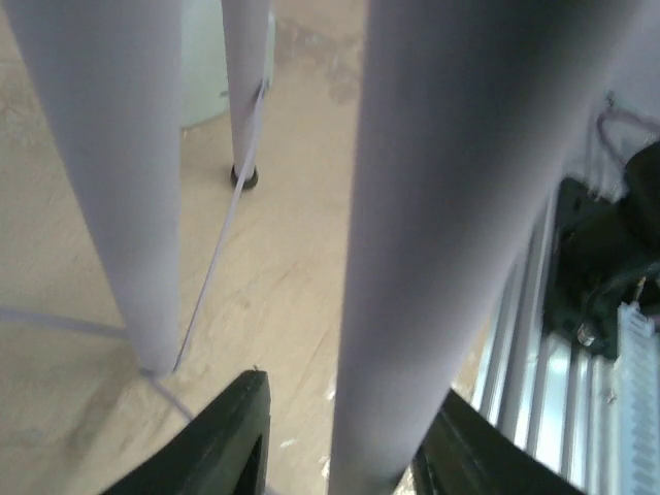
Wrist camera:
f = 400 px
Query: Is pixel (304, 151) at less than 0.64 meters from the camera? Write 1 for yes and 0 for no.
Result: 1
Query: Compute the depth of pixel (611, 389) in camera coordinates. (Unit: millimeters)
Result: 328 millimeters
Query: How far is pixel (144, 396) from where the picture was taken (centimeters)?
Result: 22.3 centimeters
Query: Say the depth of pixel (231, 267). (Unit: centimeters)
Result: 27.4 centimeters
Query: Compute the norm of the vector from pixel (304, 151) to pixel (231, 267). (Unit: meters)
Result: 0.126 meters
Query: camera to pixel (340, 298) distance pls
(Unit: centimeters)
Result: 28.6 centimeters
